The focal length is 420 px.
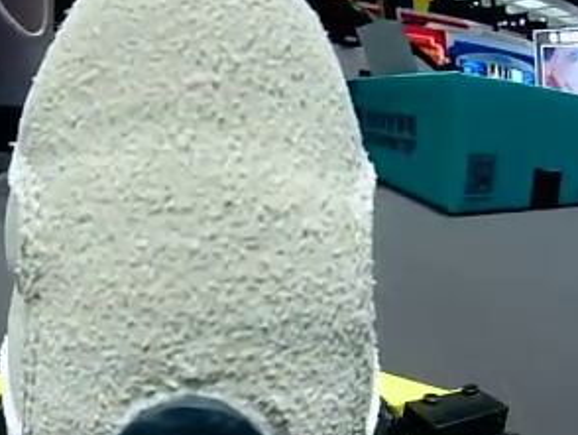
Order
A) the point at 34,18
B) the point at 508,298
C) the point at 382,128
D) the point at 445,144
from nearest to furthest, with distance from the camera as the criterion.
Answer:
1. the point at 508,298
2. the point at 445,144
3. the point at 382,128
4. the point at 34,18

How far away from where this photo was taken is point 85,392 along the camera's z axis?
2.02 inches

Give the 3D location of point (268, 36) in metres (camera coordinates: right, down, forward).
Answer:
(-0.002, -0.030, 0.065)

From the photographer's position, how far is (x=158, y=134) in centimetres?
6.0

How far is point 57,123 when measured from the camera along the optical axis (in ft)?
0.187

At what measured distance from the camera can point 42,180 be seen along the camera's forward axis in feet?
0.185

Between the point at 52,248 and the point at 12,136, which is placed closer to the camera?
the point at 52,248

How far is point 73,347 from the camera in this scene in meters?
0.053

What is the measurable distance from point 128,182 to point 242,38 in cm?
2.9

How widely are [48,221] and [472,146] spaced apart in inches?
16.13

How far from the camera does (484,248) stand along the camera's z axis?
0.315m

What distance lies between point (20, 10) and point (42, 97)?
2.828 m

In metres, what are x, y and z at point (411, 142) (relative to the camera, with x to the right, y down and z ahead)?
(0.146, -0.086, 0.470)

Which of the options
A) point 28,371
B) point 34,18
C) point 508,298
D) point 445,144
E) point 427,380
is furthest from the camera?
point 34,18

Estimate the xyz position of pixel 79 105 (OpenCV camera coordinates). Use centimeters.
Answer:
(-3.2, -1.8, 5.8)

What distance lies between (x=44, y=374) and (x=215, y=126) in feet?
0.154

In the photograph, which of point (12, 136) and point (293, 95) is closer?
point (293, 95)

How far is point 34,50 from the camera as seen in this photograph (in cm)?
209.5

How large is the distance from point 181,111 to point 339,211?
0.029 meters

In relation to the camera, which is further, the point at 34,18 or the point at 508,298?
the point at 34,18

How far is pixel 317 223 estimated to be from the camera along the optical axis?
0.064m

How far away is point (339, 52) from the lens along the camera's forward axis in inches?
103.02

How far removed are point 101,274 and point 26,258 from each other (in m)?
0.013
